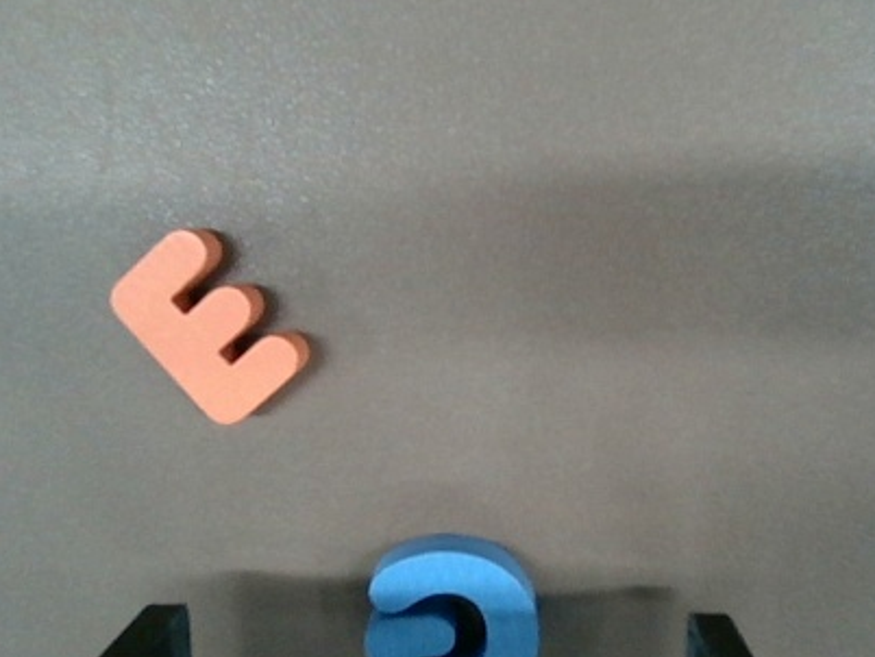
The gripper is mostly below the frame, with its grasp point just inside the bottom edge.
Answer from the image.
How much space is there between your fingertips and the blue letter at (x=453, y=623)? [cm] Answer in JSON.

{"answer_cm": 1.5}

